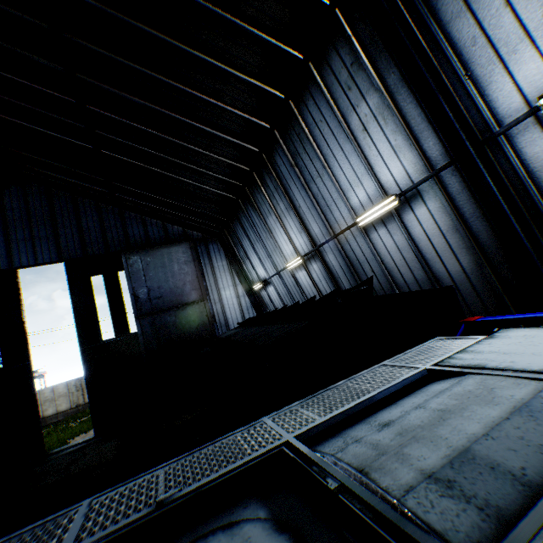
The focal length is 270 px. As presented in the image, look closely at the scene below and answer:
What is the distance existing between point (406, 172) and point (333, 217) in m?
3.27

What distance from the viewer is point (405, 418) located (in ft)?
6.30

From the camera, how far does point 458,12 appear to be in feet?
16.9

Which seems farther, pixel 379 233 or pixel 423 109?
pixel 379 233

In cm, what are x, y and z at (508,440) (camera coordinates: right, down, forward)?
(126, 90, 144)

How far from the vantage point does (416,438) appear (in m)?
1.65

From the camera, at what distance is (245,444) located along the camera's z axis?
88.1 inches

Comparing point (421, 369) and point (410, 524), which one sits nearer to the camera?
point (410, 524)

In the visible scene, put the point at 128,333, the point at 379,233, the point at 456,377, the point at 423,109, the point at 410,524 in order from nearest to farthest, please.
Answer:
the point at 410,524 < the point at 456,377 < the point at 423,109 < the point at 379,233 < the point at 128,333

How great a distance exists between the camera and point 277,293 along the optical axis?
17266mm

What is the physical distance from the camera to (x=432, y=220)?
23.6ft

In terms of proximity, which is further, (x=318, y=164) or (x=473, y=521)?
(x=318, y=164)

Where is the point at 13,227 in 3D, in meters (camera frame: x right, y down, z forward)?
(-15.46, -2.62, 16.30)

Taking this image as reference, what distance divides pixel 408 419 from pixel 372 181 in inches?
299

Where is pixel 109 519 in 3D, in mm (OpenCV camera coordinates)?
(-1035, 1589, 1738)

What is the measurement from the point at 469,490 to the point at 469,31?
7330 millimetres

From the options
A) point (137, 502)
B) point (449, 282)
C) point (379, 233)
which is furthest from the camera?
point (379, 233)

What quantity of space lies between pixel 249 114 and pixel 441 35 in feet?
21.9

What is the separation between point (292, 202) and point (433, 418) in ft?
35.7

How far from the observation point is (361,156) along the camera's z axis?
8.05 metres

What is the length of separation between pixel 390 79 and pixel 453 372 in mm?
7042

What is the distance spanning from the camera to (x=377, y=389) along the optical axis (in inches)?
101

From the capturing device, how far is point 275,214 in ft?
43.5
